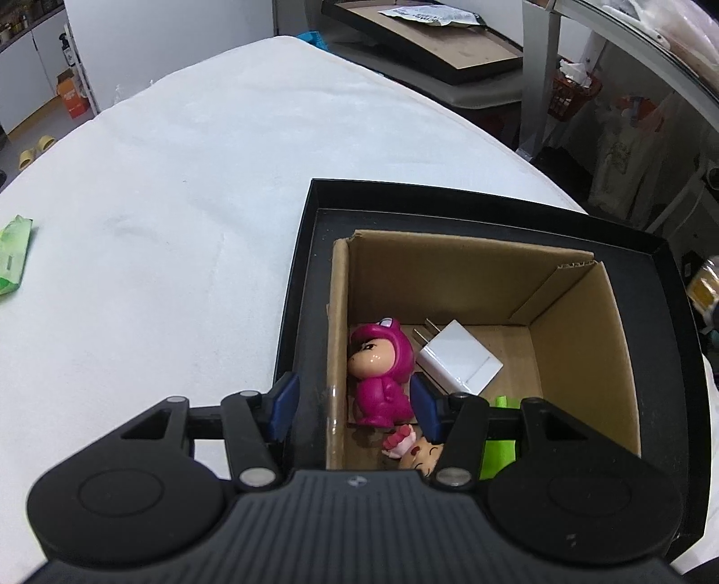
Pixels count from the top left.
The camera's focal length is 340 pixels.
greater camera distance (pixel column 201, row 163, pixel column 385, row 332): pixel column 201, row 163
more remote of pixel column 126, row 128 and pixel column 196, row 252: pixel column 126, row 128
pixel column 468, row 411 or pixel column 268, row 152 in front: pixel column 468, row 411
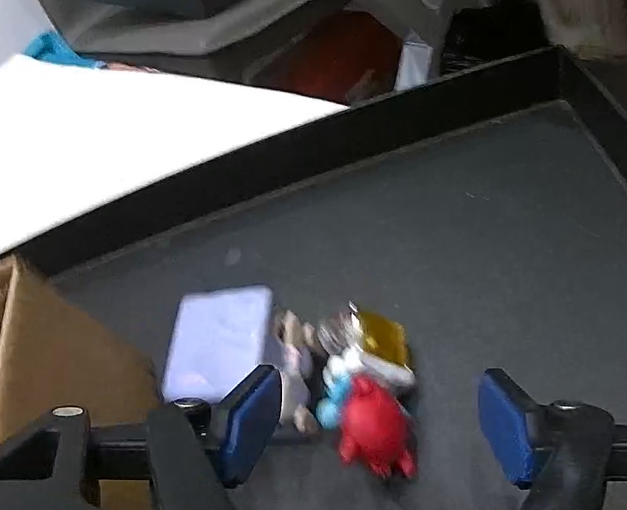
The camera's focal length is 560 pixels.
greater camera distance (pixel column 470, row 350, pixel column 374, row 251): pixel column 374, row 251
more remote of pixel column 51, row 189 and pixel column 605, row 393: pixel column 51, row 189
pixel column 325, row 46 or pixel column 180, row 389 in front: pixel column 180, row 389
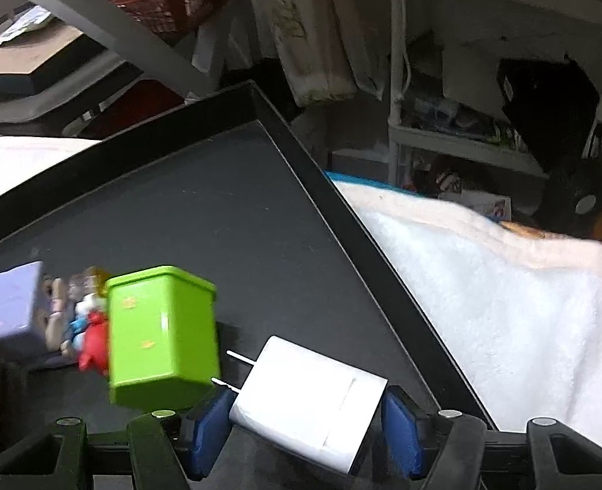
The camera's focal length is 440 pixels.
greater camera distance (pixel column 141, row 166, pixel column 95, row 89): pixel column 95, row 89
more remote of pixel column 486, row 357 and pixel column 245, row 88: pixel column 245, row 88
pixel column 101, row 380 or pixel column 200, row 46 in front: pixel column 101, row 380
